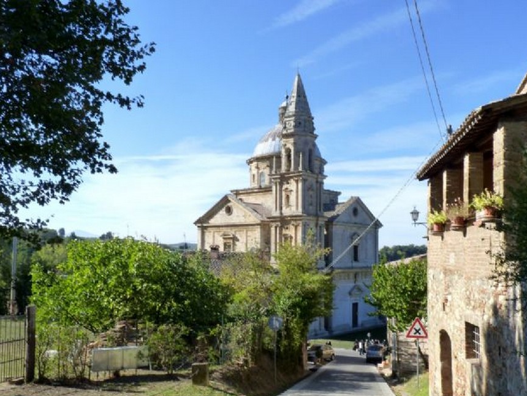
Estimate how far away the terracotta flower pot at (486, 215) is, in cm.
755.1
